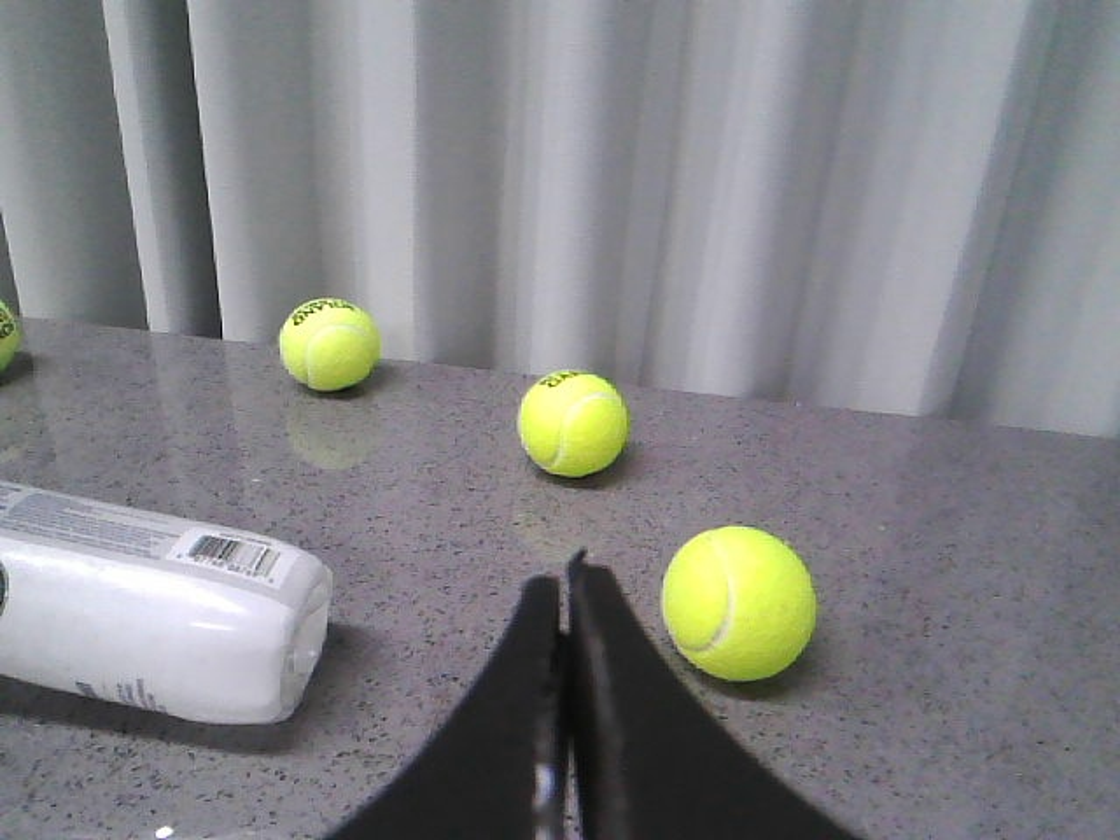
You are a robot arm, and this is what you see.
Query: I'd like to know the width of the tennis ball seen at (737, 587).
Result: 6.5 centimetres
